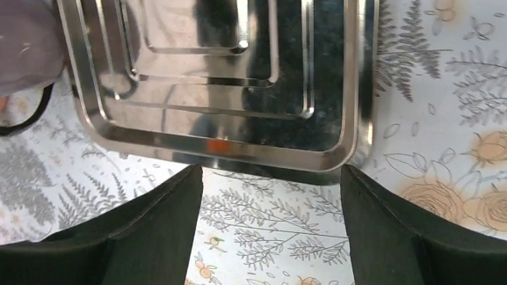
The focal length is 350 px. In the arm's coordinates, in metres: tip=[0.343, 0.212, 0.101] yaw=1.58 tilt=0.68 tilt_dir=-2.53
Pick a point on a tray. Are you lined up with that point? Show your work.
Tray: at (221, 34)
Where the gripper would land if it went straight down: (327, 118)
Error right in the picture ≈ -0.077 m
Error up in the picture ≈ 0.050 m
Picture right, in the arm's axes = (cos(yaw), sin(yaw)) = (cos(1.58), sin(1.58)) = (-0.009, 1.000)
Picture up, in the arm's axes = (-sin(yaw), cos(yaw)) = (-1.000, -0.009)
Move = error right * picture right + error up * picture up = -0.077 * (-0.009, 1.000) + 0.050 * (-1.000, -0.009) = (-0.049, -0.077) m
Goal = tip + move = (0.343, 0.212) + (-0.049, -0.077) = (0.294, 0.135) m
Distance to move = sqrt((-0.049)^2 + (-0.077)^2) = 0.091 m
Lined up (within 0.02 m)? 0.091 >= 0.02, so no
